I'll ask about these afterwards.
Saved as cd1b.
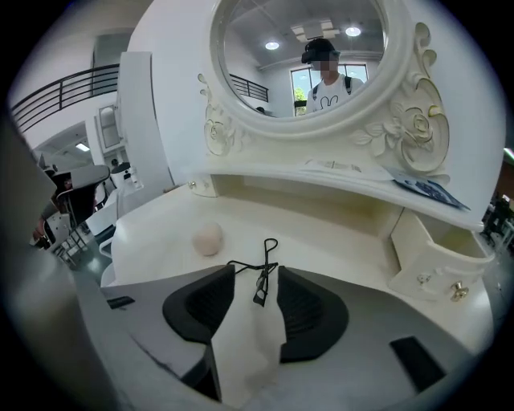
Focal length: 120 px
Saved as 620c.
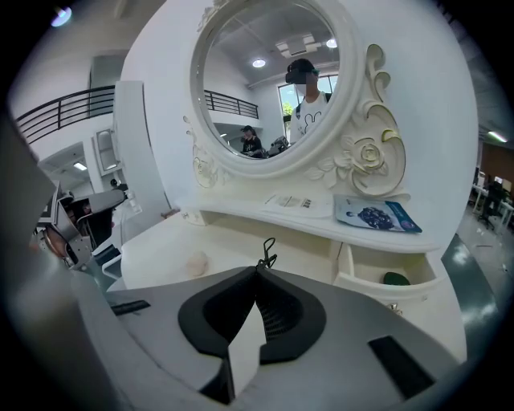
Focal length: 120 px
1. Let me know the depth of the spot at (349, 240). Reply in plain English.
140 mm or so.
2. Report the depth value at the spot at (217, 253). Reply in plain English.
I'd estimate 275 mm.
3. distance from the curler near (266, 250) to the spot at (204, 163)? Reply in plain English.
Roughly 368 mm.
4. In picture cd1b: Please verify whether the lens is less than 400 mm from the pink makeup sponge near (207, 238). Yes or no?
Yes.
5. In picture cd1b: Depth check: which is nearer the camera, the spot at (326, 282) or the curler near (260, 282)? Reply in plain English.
The spot at (326, 282) is the nearer one.
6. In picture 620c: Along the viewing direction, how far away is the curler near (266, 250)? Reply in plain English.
Roughly 253 mm from the viewpoint.
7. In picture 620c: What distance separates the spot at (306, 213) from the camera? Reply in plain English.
Depth: 206 mm.
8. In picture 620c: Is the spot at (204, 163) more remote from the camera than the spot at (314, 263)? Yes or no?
Yes.
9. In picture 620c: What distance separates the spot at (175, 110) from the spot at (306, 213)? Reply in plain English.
The distance is about 670 mm.
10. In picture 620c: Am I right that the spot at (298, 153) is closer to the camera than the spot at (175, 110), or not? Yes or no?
Yes.
